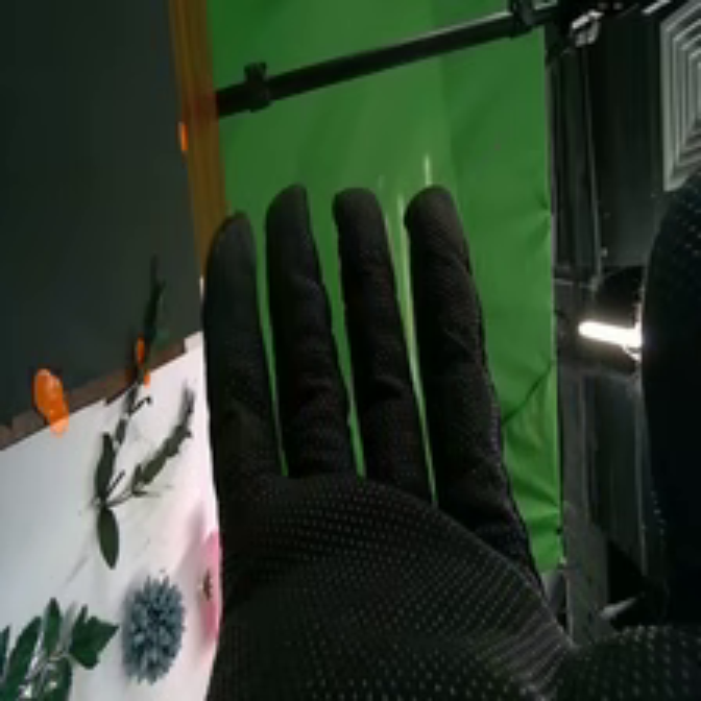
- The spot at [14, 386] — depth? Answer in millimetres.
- Roughly 169 millimetres.
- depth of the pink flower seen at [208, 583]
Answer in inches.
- Roughly 13.3 inches.
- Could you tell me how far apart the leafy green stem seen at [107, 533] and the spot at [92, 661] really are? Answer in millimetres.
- Roughly 41 millimetres.
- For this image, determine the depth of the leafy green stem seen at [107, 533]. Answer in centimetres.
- Roughly 21.8 centimetres.
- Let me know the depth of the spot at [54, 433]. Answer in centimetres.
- Roughly 18.8 centimetres.
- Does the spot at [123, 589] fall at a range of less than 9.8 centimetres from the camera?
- Nope.
